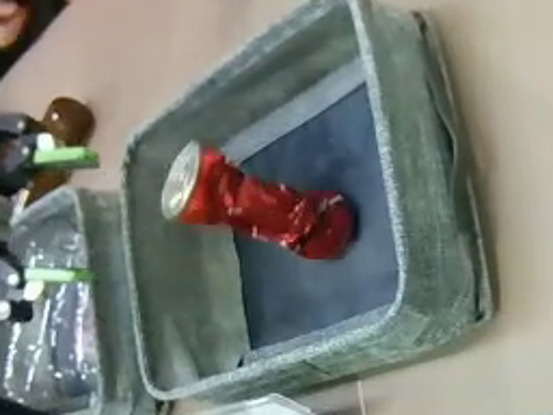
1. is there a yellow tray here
Nope.
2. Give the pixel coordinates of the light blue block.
Light blue block not found.
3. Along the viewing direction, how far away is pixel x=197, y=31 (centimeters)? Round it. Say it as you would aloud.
Seventy-six centimetres.
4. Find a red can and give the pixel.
x=255, y=202
